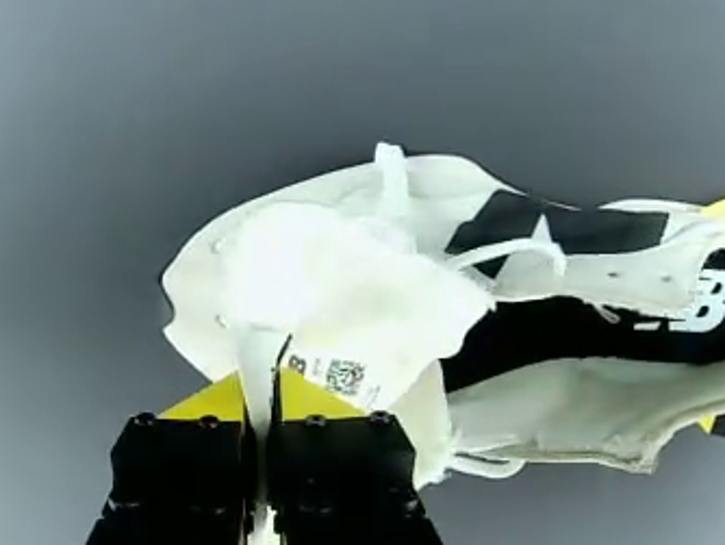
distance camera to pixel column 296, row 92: 20.2 centimeters
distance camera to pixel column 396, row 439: 8.8 centimeters
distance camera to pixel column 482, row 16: 19.3 centimeters
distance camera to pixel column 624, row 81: 19.7 centimeters
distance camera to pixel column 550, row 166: 20.7 centimeters
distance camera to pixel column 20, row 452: 25.4 centimeters
